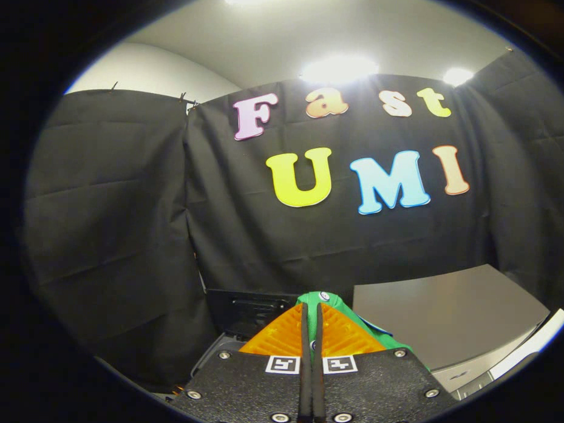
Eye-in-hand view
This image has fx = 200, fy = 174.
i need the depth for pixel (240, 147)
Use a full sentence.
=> From where the picture was taken, pixel (240, 147) is about 38.6 inches away.
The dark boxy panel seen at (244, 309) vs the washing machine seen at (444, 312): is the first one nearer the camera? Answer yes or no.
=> No.
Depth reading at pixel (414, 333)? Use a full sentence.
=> From where the picture was taken, pixel (414, 333) is about 7.9 inches away.
